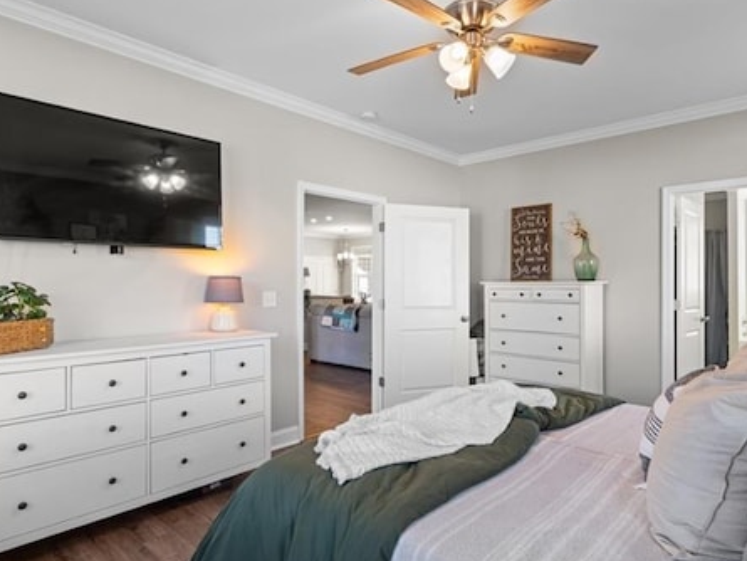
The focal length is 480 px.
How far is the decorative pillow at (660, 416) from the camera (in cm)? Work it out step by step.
Opposite edges: (716, 365), (642, 475)
Actual size ≈ 40.3 cm
Apparent size = √((716 − 642)² + (475 − 365)²) = 133 px
Distance = focal length × actual size ÷ apparent size = 480 × 40.3 ÷ 133 = 145.4 cm
